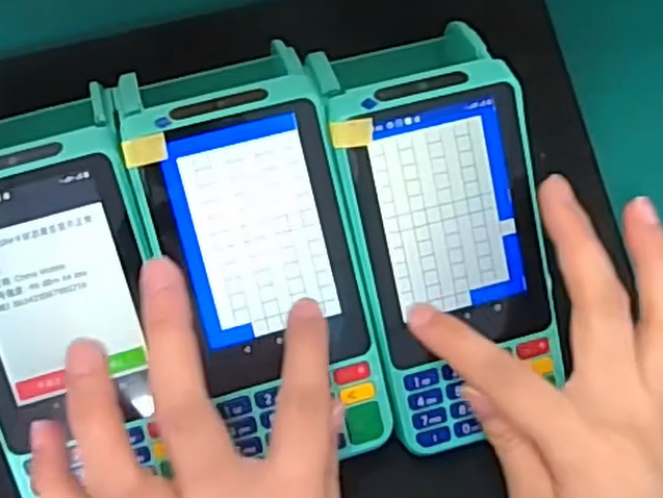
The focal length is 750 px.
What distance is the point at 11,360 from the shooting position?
27.8cm

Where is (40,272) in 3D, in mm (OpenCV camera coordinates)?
(-108, 9, 275)

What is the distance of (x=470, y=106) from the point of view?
0.289 metres

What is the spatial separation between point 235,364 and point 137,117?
0.099 meters

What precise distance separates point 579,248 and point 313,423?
11.4 cm

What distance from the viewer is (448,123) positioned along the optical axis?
288 millimetres

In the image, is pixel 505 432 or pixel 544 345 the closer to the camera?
pixel 505 432

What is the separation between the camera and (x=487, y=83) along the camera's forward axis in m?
0.288

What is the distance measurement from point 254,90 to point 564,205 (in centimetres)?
12.2

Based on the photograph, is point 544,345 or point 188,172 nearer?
point 188,172

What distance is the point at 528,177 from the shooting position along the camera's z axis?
0.298 metres

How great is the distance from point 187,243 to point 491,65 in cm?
13.5

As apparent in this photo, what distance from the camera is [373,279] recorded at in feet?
0.962

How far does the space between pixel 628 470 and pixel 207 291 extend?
0.527 feet

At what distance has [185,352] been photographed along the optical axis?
234 millimetres

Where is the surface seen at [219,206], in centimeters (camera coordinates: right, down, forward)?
(-4.2, -1.6, 28.0)

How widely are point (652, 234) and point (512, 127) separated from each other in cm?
6.5

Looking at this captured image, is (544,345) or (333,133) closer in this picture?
(333,133)

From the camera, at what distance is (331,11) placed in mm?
333

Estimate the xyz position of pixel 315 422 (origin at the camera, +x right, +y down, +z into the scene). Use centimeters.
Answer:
(-0.5, 5.9, 25.7)

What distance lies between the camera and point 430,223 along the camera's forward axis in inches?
11.57
